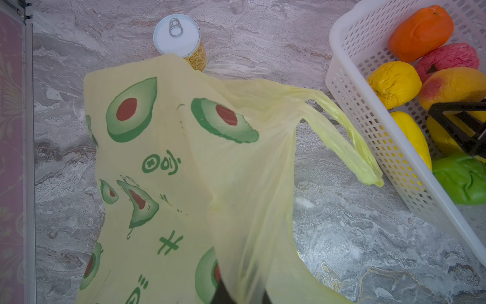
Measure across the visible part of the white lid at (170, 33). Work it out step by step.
Real size ≈ 7.5 cm
Opposite edges: (154, 31), (199, 38)
Size in pixels = √((199 − 154)² + (38 − 31)²) = 46 px
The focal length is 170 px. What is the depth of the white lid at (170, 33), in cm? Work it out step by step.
Depth = focal length × real size ÷ size in pixels = 170 × 7.5 ÷ 46 = 27.7 cm
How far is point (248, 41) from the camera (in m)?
0.340
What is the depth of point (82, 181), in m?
0.297
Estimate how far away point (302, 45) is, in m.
0.340
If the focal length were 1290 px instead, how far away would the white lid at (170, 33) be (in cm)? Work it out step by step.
Depth = focal length × real size ÷ size in pixels = 1290 × 7.5 ÷ 46 = 210.3 cm
